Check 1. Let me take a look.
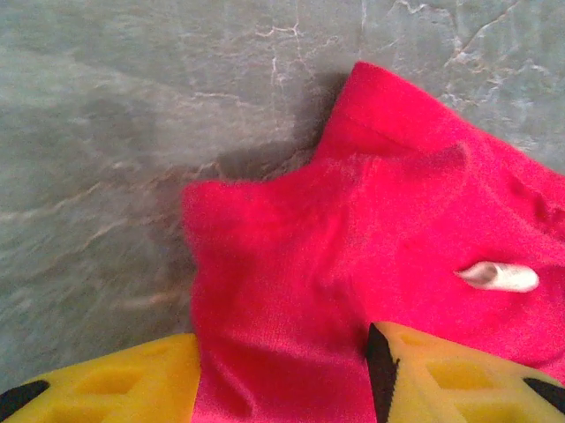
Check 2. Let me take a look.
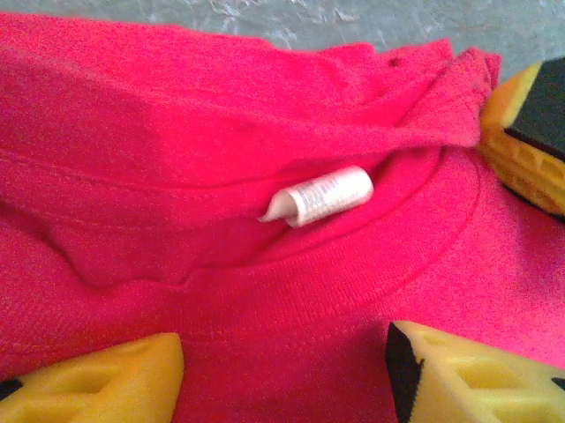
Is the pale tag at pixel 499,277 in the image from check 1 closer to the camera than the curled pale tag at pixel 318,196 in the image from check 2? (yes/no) No.
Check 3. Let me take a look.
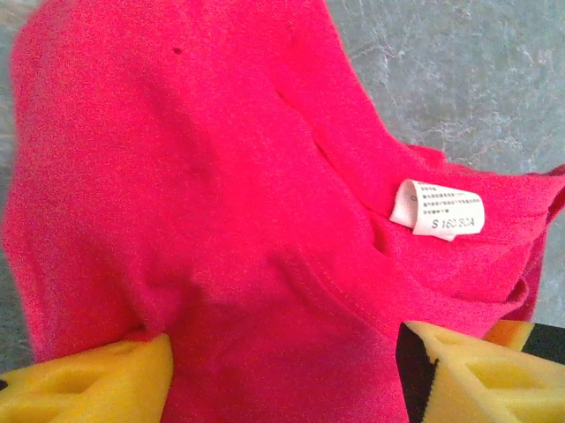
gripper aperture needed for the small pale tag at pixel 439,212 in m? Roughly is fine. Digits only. 0.02
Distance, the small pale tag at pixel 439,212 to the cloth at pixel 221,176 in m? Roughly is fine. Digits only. 0.08
